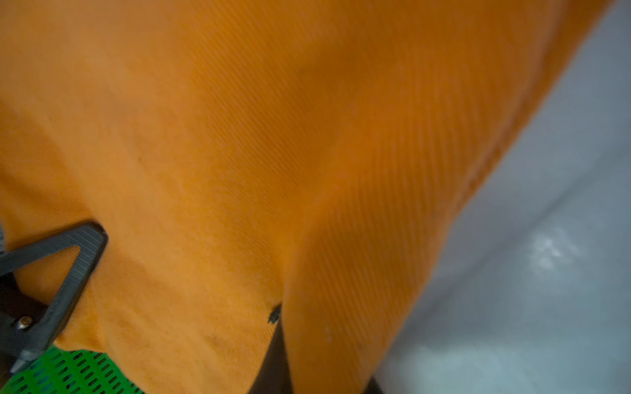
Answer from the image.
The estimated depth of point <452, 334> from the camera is 2.9 inches.
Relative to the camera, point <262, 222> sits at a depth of 3.3 inches.
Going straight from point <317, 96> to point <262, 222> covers 1.8 inches.
